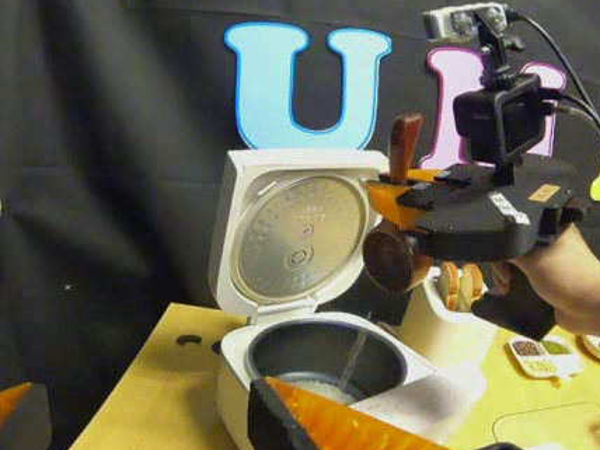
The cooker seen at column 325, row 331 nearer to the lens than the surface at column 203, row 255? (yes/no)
yes
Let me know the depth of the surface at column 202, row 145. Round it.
85 cm
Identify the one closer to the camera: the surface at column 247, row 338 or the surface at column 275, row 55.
the surface at column 247, row 338
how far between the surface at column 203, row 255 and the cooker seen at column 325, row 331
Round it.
40 cm
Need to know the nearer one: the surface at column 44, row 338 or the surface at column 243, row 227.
the surface at column 243, row 227
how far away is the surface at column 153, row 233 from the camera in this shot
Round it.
89 cm
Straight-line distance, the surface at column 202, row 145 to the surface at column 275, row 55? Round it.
25 cm
